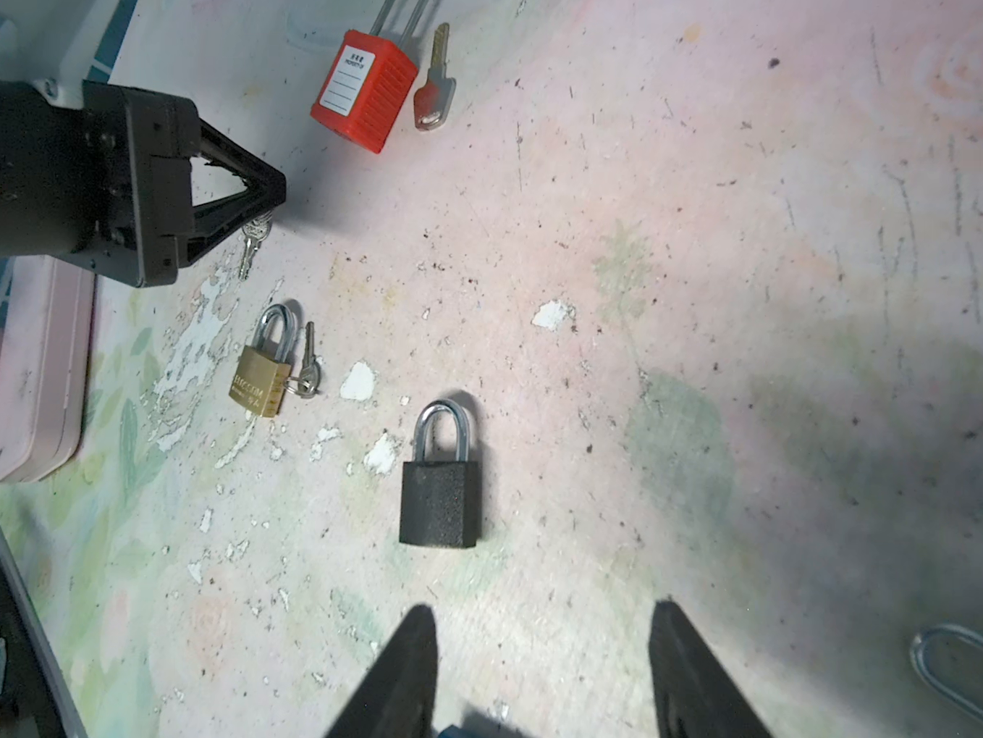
gripper-closest of the black padlock located at x=439, y=520 and the bigger brass padlock located at x=260, y=378 ... the black padlock
required vertical TCP shift to the small key located at x=433, y=95, wrist frame ... 3.3 inches up
sideways move to the small key located at x=433, y=95 ... 1.8 inches left
camera-to-small key located at x=433, y=95 distance ... 9.2 inches
